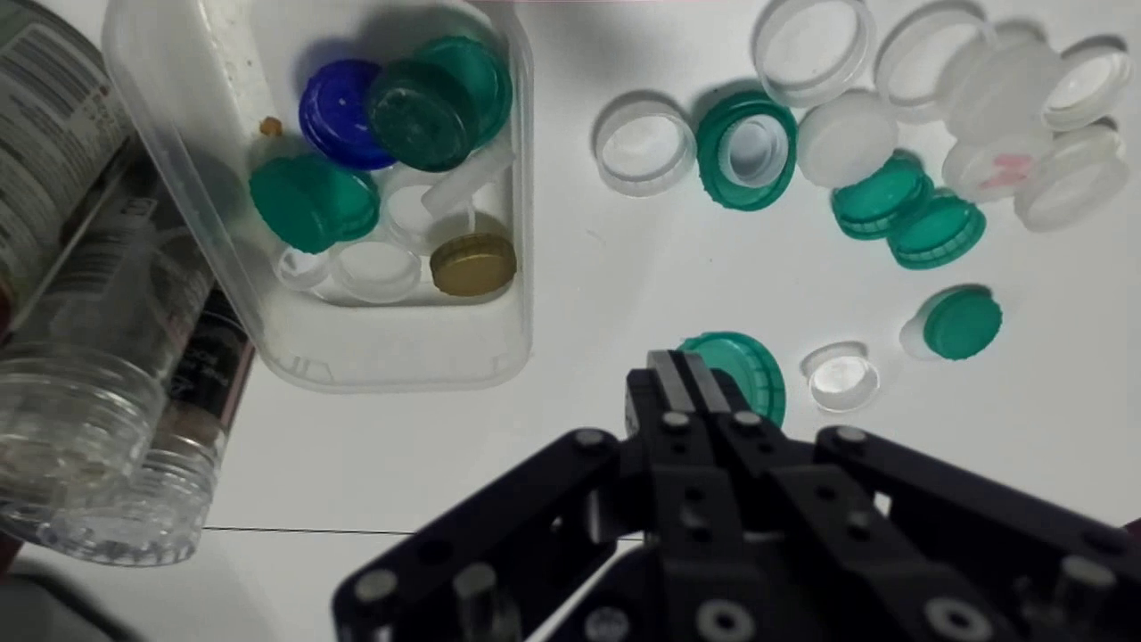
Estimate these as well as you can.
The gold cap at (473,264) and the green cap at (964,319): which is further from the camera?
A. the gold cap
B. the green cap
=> B.
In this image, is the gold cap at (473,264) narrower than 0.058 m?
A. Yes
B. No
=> A.
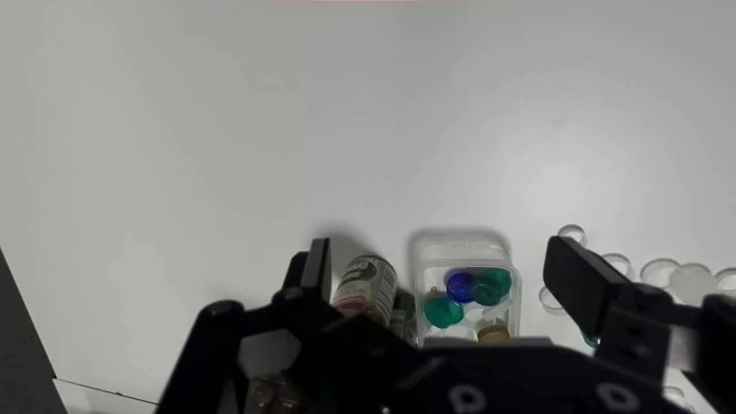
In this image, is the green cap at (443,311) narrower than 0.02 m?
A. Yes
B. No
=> B.
